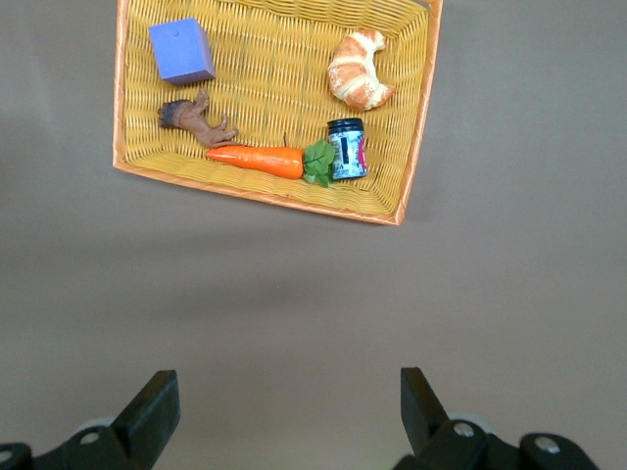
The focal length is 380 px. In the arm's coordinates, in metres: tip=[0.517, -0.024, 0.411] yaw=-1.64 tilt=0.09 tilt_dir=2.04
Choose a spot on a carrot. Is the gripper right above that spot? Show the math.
Carrot: at (281, 162)
Spot straight below the gripper: (325, 234)
Gap right in the picture ≈ -0.058 m
Gap up in the picture ≈ 0.103 m
Picture right, in the arm's axes = (cos(yaw), sin(yaw)) = (cos(-1.64), sin(-1.64)) = (-0.069, -0.998)
Picture up, in the arm's axes = (-sin(yaw), cos(yaw)) = (0.998, -0.069)
Move = gap right * picture right + gap up * picture up = -0.058 * (-0.069, -0.998) + 0.103 * (0.998, -0.069) = (0.107, 0.051) m
Target = tip + move = (0.517, -0.024) + (0.107, 0.051) = (0.624, 0.027) m
Length of the move = sqrt(0.107^2 + 0.051^2) = 0.119 m
Lined up (within 0.02 m)? 0.119 >= 0.02, so no
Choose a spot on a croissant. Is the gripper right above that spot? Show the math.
Croissant: at (354, 80)
Spot straight below the gripper: (325, 234)
Gap right in the picture ≈ 0.040 m
Gap up in the picture ≈ 0.203 m
Picture right, in the arm's axes = (cos(yaw), sin(yaw)) = (cos(-1.64), sin(-1.64)) = (-0.069, -0.998)
Picture up, in the arm's axes = (-sin(yaw), cos(yaw)) = (0.998, -0.069)
Move = gap right * picture right + gap up * picture up = 0.040 * (-0.069, -0.998) + 0.203 * (0.998, -0.069) = (0.200, -0.054) m
Target = tip + move = (0.517, -0.024) + (0.200, -0.054) = (0.717, -0.078) m
Length of the move = sqrt(0.200^2 + (-0.054)^2) = 0.207 m
Lined up (within 0.02 m)? 0.207 >= 0.02, so no
